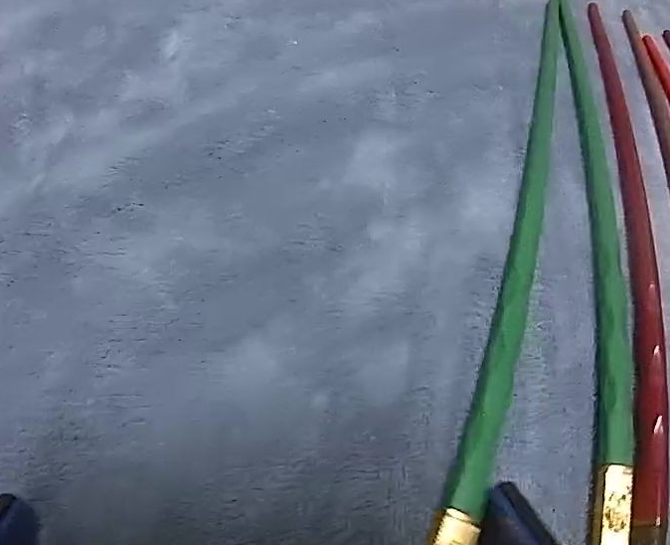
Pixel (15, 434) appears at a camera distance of 11.1 centimeters.
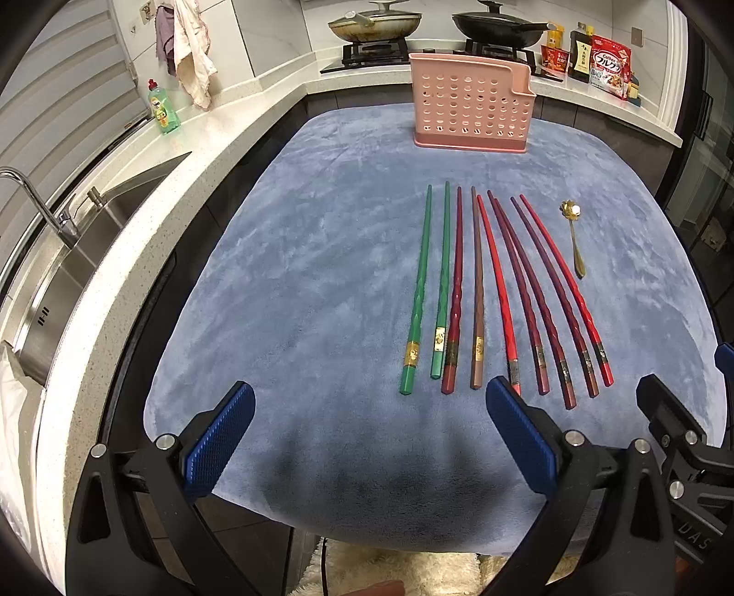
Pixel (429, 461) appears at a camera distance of 16.2 centimeters.
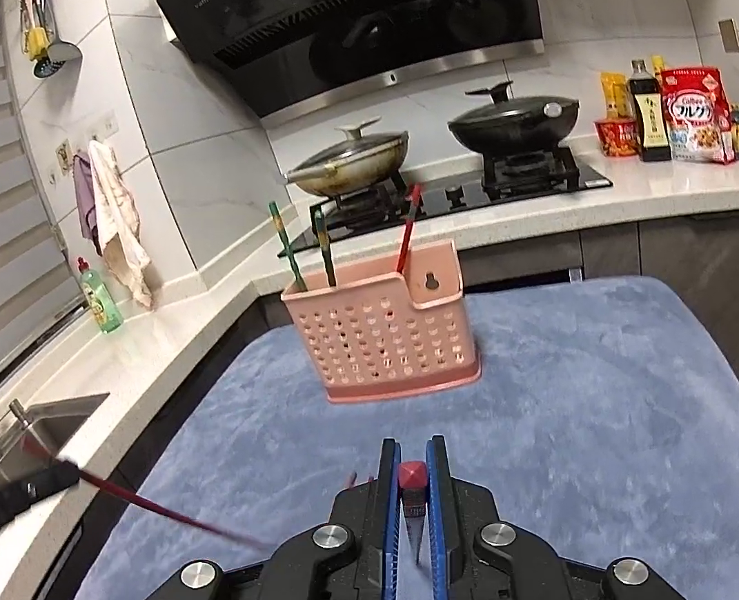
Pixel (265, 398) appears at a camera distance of 55.5 centimeters.
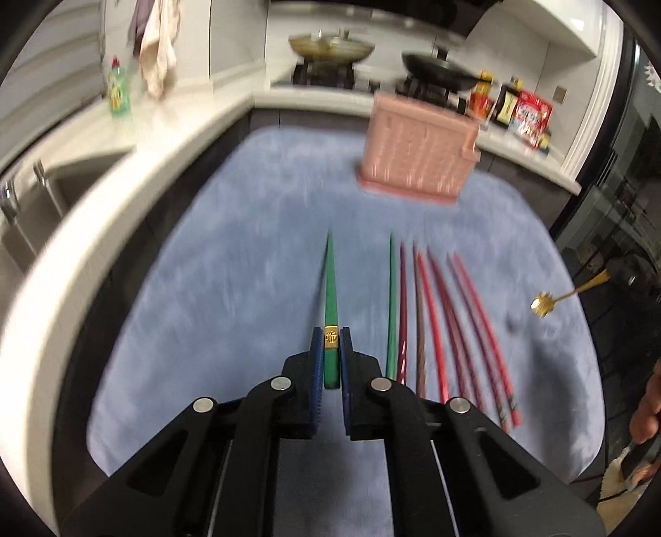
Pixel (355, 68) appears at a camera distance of 92.8 centimeters.
